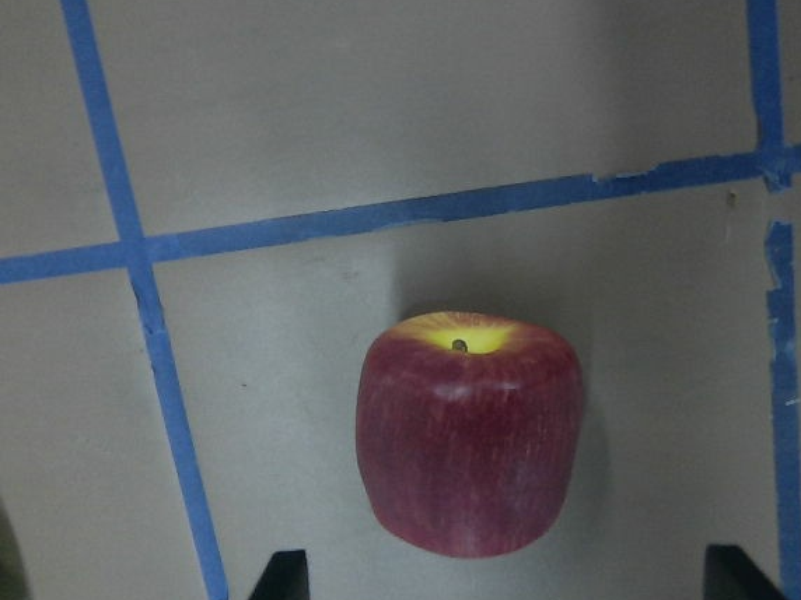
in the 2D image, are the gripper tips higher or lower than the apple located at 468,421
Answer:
Lower
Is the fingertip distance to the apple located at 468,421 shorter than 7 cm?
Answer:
Yep
